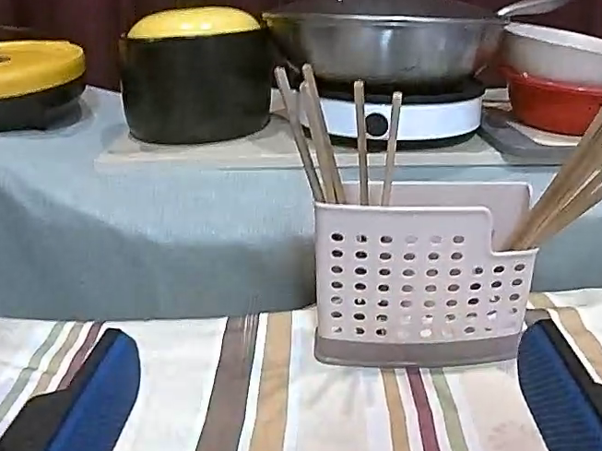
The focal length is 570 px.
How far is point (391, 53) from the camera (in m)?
0.62
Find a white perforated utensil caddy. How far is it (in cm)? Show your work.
Pixel: (415, 282)
Opposite edges: (317, 274), (531, 274)
Apparent size = 531 - 317 = 214 px
Real size ≈ 18.0 cm
Distance from the camera = focal length · real size / apparent size = 570 · 18.0 / 214 = 47.9 cm
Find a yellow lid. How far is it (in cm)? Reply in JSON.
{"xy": [21, 65], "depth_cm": 70.4}
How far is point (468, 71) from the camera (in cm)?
66.9
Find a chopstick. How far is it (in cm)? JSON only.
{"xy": [312, 178], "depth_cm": 43.2}
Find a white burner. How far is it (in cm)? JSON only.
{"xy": [430, 120], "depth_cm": 66.3}
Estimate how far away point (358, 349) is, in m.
0.47
